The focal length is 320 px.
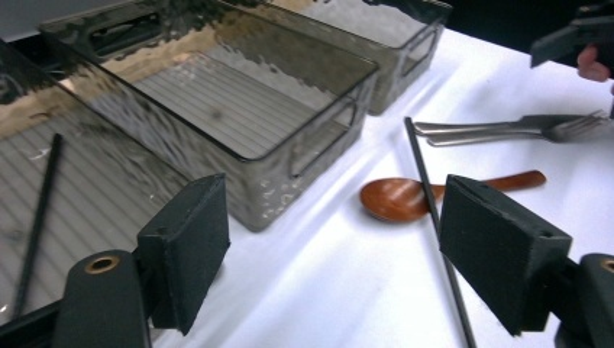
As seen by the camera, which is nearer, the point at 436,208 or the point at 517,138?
the point at 436,208

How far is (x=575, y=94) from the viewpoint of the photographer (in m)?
0.39

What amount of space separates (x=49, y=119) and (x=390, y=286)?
33.6 cm

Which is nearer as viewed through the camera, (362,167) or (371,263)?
(371,263)

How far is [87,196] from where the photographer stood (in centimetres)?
24.3

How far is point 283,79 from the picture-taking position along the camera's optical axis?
0.34 meters

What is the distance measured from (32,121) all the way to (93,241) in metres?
0.16

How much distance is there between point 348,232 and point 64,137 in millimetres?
267

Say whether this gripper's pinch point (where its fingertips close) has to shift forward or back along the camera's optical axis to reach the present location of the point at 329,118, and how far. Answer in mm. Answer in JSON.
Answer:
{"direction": "forward", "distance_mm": 110}

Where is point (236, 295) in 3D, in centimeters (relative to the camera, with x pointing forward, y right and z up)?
(20.3, -4.6, -7.8)

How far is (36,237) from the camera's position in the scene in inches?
8.56

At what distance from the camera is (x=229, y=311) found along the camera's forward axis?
0.643 ft

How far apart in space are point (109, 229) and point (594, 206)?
1.299 feet

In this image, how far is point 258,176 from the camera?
187 mm

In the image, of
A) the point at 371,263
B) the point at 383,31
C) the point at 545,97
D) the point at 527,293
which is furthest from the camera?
the point at 383,31

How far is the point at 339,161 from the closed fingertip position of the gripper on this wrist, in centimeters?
17.6

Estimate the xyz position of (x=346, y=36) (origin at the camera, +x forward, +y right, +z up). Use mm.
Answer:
(299, 38, 131)

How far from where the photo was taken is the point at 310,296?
0.673 ft

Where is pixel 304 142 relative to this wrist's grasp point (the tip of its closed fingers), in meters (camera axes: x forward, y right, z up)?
(0.097, -0.011, 0.028)

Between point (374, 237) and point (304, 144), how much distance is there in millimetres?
89

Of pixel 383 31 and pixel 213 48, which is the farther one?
pixel 383 31

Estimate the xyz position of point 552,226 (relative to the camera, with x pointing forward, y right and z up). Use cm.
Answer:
(6.8, 5.4, -1.2)

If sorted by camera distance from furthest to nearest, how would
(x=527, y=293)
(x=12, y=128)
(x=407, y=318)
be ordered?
(x=12, y=128), (x=407, y=318), (x=527, y=293)

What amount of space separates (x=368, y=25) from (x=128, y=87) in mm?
339

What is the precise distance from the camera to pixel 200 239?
0.08m

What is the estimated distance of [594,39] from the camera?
0.914 feet

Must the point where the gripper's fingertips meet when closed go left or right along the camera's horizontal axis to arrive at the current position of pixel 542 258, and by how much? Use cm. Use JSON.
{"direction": "right", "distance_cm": 4.0}
